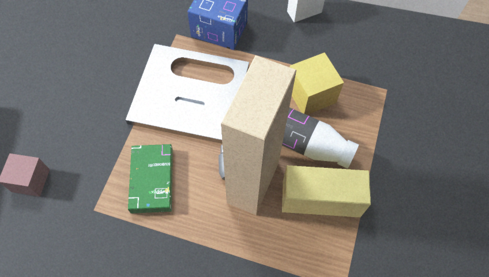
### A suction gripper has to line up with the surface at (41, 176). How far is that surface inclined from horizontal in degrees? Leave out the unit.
90

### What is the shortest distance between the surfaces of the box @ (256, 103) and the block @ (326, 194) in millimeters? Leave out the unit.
13

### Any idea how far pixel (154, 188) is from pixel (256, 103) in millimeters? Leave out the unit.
207

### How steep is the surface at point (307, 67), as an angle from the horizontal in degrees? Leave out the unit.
0

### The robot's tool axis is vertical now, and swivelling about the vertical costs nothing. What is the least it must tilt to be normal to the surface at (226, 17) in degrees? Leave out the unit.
0

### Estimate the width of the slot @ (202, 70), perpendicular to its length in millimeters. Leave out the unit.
29

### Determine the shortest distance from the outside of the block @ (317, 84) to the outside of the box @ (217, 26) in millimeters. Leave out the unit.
87

